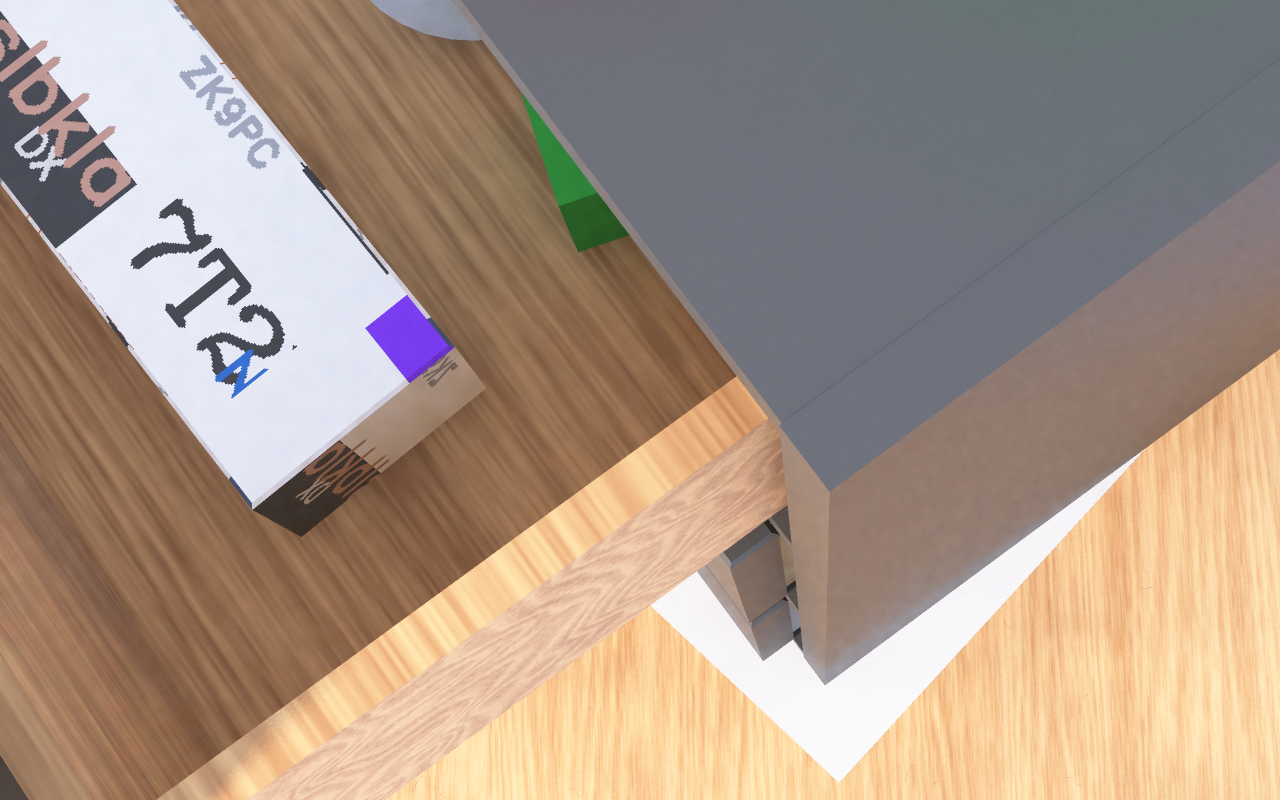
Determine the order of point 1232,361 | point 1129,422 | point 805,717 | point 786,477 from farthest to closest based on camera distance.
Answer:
1. point 805,717
2. point 1232,361
3. point 1129,422
4. point 786,477

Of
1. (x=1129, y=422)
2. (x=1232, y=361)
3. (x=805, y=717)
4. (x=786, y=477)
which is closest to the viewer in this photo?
(x=786, y=477)

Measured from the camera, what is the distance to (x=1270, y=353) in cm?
68.2

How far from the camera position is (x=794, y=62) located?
0.979 ft

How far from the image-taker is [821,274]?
0.292 m

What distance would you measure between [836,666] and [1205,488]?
14.2 centimetres

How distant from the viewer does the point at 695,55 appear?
11.81 inches

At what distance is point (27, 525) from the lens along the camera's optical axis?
15.65 inches

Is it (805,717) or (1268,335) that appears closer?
(1268,335)

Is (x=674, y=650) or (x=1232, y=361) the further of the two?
(x=674, y=650)

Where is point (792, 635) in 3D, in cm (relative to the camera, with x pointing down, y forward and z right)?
(7.2, 66.3, 4.7)

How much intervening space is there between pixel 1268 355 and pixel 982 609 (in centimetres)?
12.1

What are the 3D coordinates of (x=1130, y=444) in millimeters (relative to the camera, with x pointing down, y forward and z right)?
(13, 623, 141)

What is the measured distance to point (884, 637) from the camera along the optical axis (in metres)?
0.668

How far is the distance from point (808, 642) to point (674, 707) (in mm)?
102

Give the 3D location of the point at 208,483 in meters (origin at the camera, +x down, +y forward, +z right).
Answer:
(0.016, 0.428, -0.085)

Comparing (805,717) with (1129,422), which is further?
(805,717)

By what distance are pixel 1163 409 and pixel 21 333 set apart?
30.3cm

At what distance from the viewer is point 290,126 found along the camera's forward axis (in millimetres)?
441

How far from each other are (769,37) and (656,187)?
0.086ft

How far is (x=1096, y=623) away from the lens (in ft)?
2.245

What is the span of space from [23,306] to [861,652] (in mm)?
307

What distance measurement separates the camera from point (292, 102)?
1.449 feet
